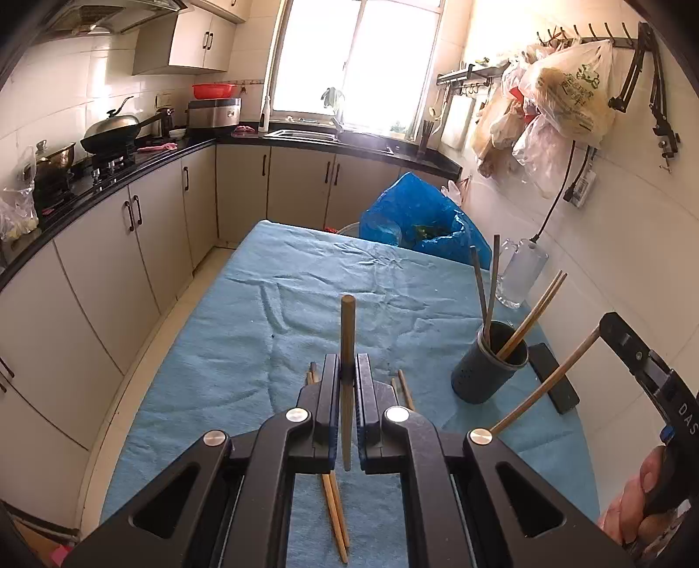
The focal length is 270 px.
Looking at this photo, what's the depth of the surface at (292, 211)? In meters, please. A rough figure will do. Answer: Looks like 1.56 m.
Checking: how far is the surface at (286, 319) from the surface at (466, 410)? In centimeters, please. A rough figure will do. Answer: They're about 30 cm apart.
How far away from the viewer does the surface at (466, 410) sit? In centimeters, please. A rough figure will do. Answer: Maybe 33 cm.
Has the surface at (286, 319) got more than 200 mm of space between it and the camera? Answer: yes
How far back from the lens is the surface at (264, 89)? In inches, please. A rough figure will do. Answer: Roughly 58 in.
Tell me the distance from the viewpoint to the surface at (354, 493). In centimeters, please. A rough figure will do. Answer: 23 cm or so.
